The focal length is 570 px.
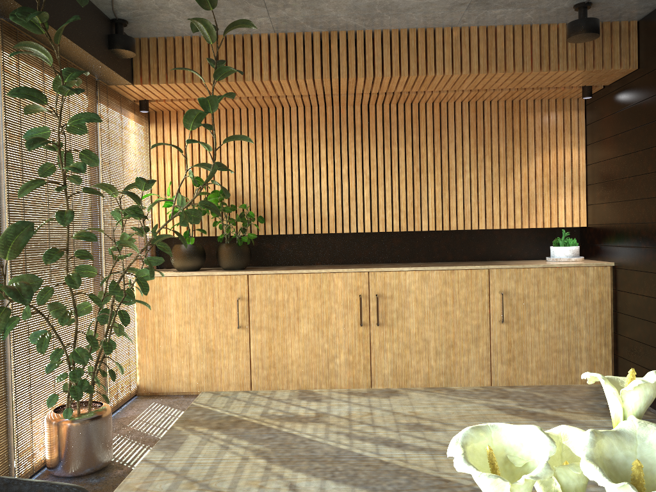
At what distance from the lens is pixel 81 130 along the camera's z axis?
3994 millimetres

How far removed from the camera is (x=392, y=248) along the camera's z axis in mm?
6583

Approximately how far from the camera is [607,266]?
18.8 feet

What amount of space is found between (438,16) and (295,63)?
53.5 inches

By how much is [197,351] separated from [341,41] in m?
3.36

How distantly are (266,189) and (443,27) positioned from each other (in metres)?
2.53

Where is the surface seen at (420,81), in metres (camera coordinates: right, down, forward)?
(0.88, -1.57, 5.42)

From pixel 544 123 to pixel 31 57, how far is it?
5054mm

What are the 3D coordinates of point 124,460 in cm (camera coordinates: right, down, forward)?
(-150, 158, 420)

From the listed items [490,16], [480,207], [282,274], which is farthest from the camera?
[480,207]

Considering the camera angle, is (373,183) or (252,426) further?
(373,183)

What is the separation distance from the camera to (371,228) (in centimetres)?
659

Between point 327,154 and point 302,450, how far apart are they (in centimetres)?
503

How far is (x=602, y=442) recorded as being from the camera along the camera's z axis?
2.01ft

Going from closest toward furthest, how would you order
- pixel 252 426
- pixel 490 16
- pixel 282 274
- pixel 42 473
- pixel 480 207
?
pixel 252 426 → pixel 42 473 → pixel 490 16 → pixel 282 274 → pixel 480 207

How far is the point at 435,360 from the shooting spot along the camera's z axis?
5.80m

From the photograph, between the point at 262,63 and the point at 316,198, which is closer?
the point at 262,63

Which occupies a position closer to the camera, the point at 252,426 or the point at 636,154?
the point at 252,426

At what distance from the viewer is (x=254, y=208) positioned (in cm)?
641

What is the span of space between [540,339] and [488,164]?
197 centimetres

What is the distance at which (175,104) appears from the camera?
241 inches

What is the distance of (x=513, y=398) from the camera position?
2.37 metres

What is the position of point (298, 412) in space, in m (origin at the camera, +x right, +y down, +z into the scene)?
(-0.12, 0.66, 2.26)
